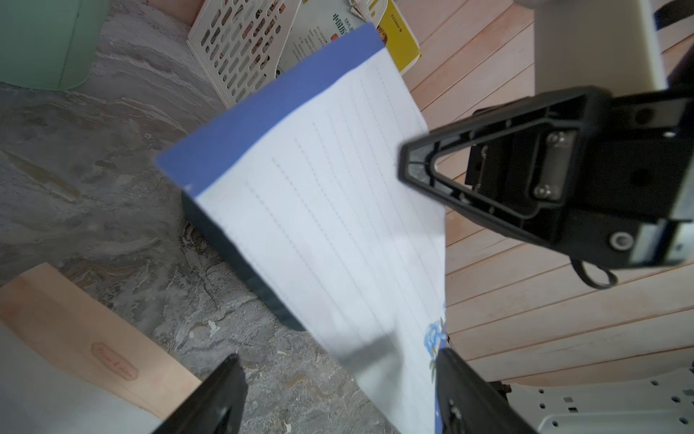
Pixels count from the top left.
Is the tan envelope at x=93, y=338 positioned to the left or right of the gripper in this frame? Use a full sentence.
To bring the tool in line with the tan envelope at x=93, y=338, nudge it left.
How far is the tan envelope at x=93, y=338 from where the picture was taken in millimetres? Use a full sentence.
The range from the camera to the tan envelope at x=93, y=338 is 151 millimetres.
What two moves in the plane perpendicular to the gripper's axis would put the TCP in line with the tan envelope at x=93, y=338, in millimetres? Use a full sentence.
The sideways and vertical offset from the gripper's axis to the tan envelope at x=93, y=338 is 154 millimetres to the left and 41 millimetres down.
